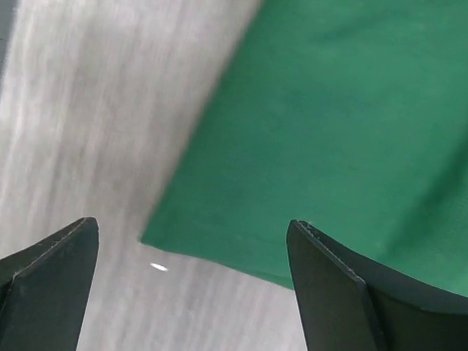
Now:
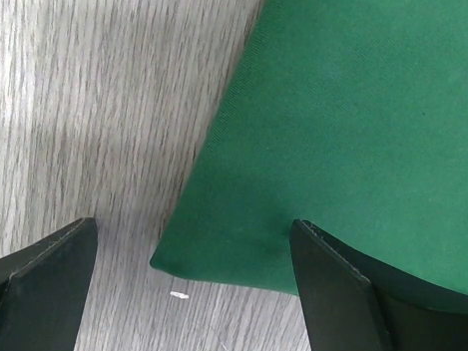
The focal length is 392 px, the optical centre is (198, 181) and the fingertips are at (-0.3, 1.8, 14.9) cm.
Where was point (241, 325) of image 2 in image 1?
[205, 296]
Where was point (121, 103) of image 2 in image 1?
[127, 115]
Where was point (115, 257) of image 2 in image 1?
[112, 232]
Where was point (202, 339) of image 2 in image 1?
[173, 307]
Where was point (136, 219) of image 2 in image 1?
[130, 201]
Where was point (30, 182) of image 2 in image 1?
[57, 168]
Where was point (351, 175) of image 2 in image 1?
[287, 180]
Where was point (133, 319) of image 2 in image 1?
[121, 285]
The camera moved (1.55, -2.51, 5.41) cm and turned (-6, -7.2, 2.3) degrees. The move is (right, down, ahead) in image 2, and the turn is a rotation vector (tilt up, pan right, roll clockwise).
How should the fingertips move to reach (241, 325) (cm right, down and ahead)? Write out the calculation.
Match in image 1: (205, 296)
Lens distortion: small
With the camera's turn undone = (205, 296) rotated by (6, 7.2, -2.3) degrees = (258, 252)
Parallax in y = 252 - 325 = -73 px
Pixels from centre = 252 - 181 = 71 px
Depth = (focal length * move down - pixels from centre * move ahead) / parallax = (392 * (-2.51) - 71 * 5.41) / (-73) = (-983.92 - 384.11) / (-73) = -1368.03 / (-73) = 18.7 cm
Right of the camera = (x - centre x) * depth / focal length = (241 - 198) * 18.7 / 392 = 2.1 cm
Down from the camera = (y - centre y) * depth / focal length = (325 - 181) * 18.7 / 392 = 6.9 cm
Offset = (right, down, depth) - fingertips = (2.1, 6.9, 18.7) - (-0.3, 1.8, 14.9) = (2.4, 5.1, 3.8) cm
Is that point where the fingertips would close? no
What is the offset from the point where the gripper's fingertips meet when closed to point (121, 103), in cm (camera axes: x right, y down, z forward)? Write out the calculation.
Match in image 1: (127, 115)
Lens distortion: small
With the camera's turn undone = (127, 115) rotated by (6, 7.2, -2.3) degrees = (173, 75)
Parallax in x = 173 - 121 = 52 px
Pixels from centre = 173 - 198 = -25 px
Depth = (focal length * move right - pixels from centre * move ahead) / parallax = (392 * 1.55 - (-25) * 5.41) / 52 = (607.6 - (-135.25)) / 52 = 742.85 / 52 = 14.3 cm
Right of the camera = (x - centre x) * depth / focal length = (121 - 198) * 14.3 / 392 = -2.8 cm
Down from the camera = (y - centre y) * depth / focal length = (103 - 181) * 14.3 / 392 = -2.8 cm
Offset = (right, down, depth) - fingertips = (-2.8, -2.8, 14.3) - (-0.3, 1.8, 14.9) = (-2.5, -4.6, -0.6) cm
Is that point where the fingertips would close? no
